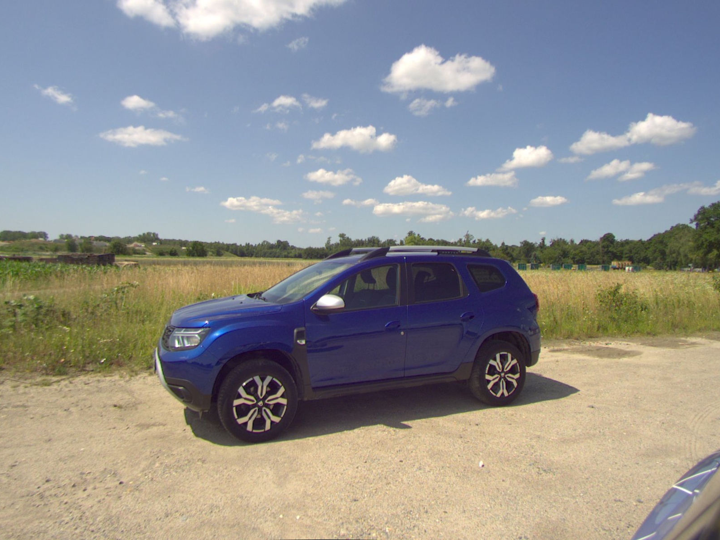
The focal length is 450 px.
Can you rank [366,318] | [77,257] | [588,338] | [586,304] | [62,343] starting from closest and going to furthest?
[366,318]
[62,343]
[588,338]
[586,304]
[77,257]

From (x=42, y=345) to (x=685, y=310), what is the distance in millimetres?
14326

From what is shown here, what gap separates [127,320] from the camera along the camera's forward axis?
23.6 feet

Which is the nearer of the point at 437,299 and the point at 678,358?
the point at 437,299

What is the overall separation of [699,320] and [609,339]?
13.3 feet

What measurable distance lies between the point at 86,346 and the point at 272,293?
133 inches

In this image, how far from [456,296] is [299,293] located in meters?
1.66

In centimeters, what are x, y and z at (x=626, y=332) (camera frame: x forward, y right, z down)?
(1041, 589, 134)

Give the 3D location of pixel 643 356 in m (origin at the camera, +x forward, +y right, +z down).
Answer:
(8.13, 4.89, 1.43)

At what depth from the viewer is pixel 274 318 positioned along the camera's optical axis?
3.88 meters

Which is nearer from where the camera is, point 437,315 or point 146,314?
point 437,315

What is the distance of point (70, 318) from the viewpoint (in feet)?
24.0

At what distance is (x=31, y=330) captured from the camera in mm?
6601

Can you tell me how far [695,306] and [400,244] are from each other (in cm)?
1190

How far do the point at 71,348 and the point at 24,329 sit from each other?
2.46 feet

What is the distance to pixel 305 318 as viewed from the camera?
404 cm

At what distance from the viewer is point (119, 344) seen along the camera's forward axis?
649 centimetres

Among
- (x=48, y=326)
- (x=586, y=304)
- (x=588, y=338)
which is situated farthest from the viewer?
(x=586, y=304)

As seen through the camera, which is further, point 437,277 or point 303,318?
point 437,277

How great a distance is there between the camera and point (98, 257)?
169 feet

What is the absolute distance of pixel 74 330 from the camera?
271 inches

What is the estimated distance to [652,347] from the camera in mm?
8904

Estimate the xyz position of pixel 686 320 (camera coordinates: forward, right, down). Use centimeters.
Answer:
(1176, 809, 120)
